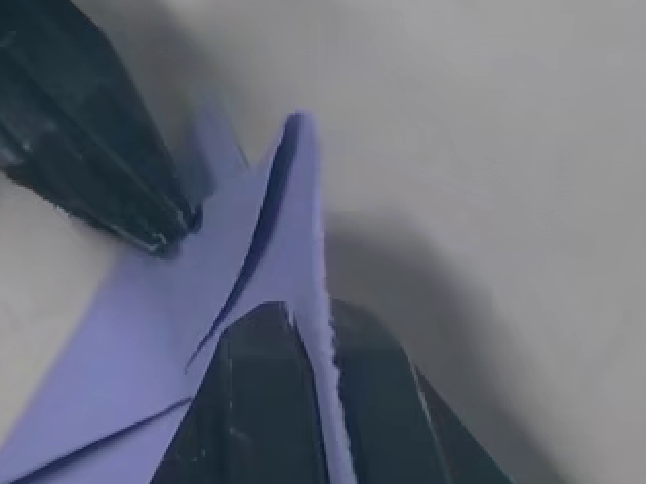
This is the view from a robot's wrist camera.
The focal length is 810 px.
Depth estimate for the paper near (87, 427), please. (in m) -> 0.136
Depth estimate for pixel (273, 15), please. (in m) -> 0.192
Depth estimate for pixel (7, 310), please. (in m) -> 0.173
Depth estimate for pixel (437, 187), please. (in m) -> 0.146
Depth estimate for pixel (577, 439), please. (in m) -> 0.111
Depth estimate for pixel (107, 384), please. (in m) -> 0.140
